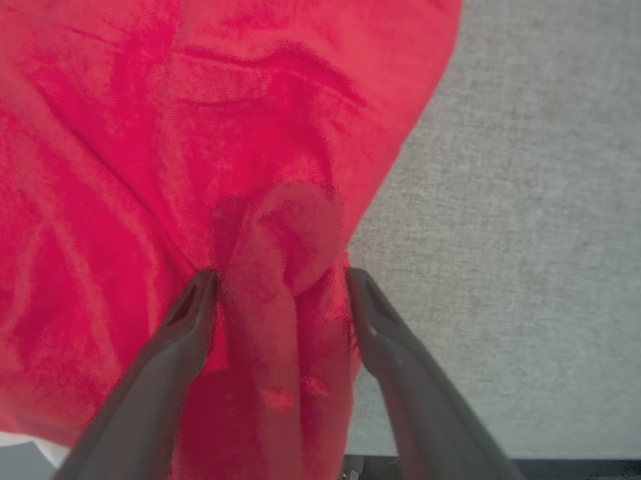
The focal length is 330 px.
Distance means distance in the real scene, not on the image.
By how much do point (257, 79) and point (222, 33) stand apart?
0.016m

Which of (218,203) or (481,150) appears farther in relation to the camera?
(481,150)

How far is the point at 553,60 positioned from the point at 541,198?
1.91 inches

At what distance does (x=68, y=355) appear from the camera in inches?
3.90

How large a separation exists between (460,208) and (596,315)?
76 mm

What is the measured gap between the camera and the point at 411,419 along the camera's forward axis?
63 mm

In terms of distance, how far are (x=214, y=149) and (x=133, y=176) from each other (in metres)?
0.027

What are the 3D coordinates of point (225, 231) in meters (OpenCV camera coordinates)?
(-0.030, -0.003, 0.101)

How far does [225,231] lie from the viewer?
0.101 metres

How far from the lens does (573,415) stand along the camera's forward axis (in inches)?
5.68

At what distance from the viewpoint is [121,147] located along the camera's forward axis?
0.096 m

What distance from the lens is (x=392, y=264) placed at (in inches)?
4.78

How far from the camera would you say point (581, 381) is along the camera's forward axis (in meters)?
0.142

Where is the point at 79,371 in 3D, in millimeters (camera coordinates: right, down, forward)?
(-81, 44, 99)

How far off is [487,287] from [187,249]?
0.110 m

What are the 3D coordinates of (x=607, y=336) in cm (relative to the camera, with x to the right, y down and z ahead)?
(11.9, 4.0, 14.0)

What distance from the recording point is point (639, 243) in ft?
0.444

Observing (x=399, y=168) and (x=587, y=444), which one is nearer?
(x=399, y=168)

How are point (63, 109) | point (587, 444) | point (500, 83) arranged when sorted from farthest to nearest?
point (587, 444) > point (500, 83) > point (63, 109)

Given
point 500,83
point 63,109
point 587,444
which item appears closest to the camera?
point 63,109

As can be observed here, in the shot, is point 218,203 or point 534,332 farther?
point 534,332

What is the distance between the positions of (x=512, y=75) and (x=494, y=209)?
1.84 inches

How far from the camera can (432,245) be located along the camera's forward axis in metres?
0.123
